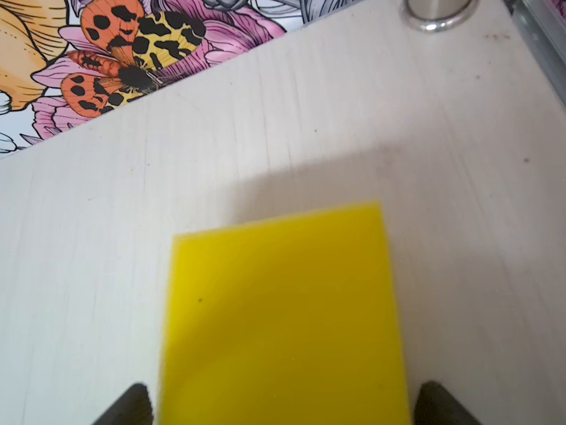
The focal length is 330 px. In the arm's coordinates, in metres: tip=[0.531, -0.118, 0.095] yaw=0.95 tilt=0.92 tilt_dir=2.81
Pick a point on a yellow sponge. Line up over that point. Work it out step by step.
Yellow sponge: at (279, 319)
Spot straight below the gripper: (286, 398)
Gap right in the picture ≈ 0.002 m
Gap up in the picture ≈ 0.020 m
Picture right, in the arm's axes = (cos(yaw), sin(yaw)) = (cos(0.95), sin(0.95)) = (0.582, 0.813)
Picture up, in the arm's axes = (-sin(yaw), cos(yaw)) = (-0.813, 0.582)
Move = gap right · picture right + gap up · picture up = 0.002 · (0.582, 0.813) + 0.020 · (-0.813, 0.582) = (-0.015, 0.013) m
Target = tip + move = (0.531, -0.118) + (-0.015, 0.013) = (0.516, -0.105) m
Distance to move = √((-0.015)² + 0.013²) = 0.01985 m
Lined up to begin with (within 0.02 m)? 0.01985 < 0.02, so yes
